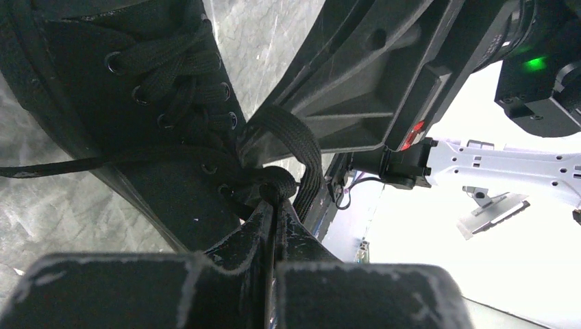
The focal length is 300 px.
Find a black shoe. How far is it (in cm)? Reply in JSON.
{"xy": [112, 66], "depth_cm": 11.5}
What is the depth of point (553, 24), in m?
0.170
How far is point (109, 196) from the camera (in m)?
0.165
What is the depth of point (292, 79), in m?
0.134
